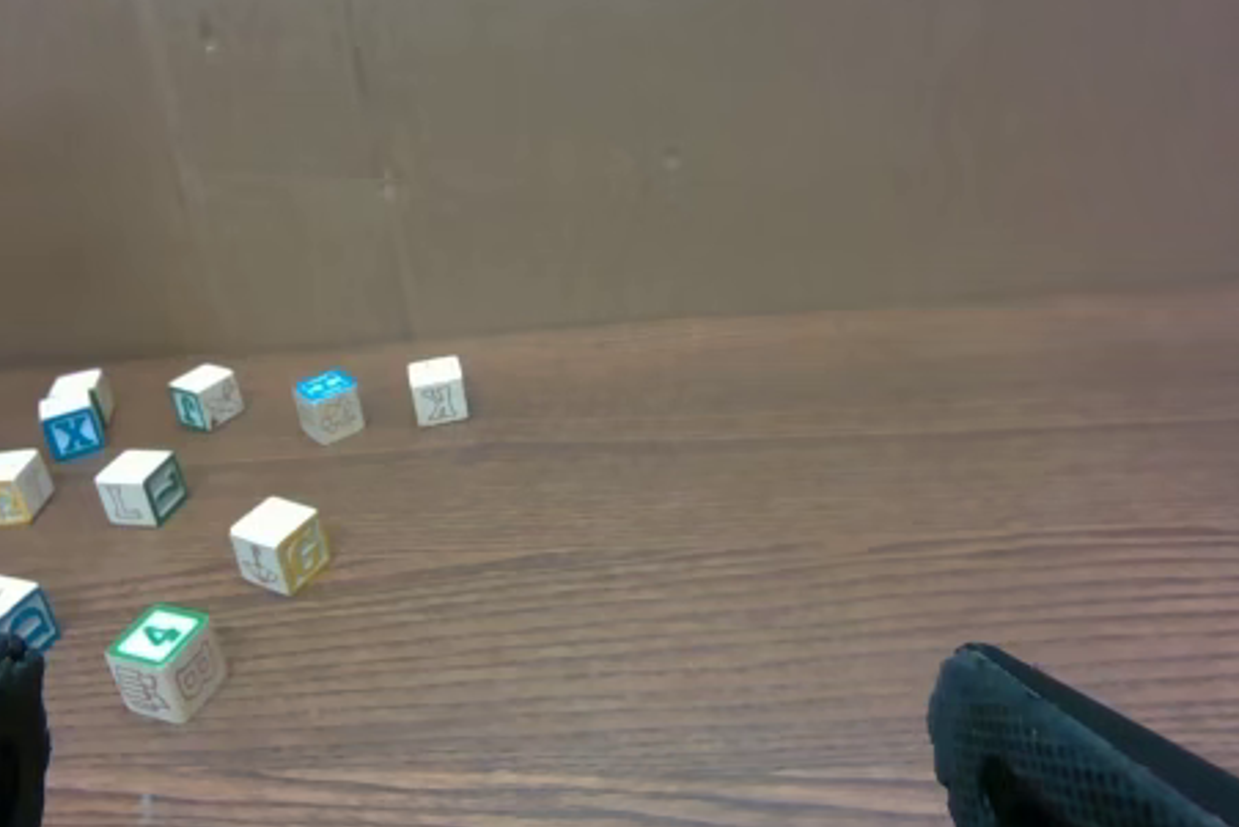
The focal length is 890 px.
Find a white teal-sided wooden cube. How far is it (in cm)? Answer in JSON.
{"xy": [166, 655], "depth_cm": 33.5}
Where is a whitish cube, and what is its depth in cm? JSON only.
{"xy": [6, 487], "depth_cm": 48.1}
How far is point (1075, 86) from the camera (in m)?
0.536
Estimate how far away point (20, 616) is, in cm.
37.9
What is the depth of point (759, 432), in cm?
48.0
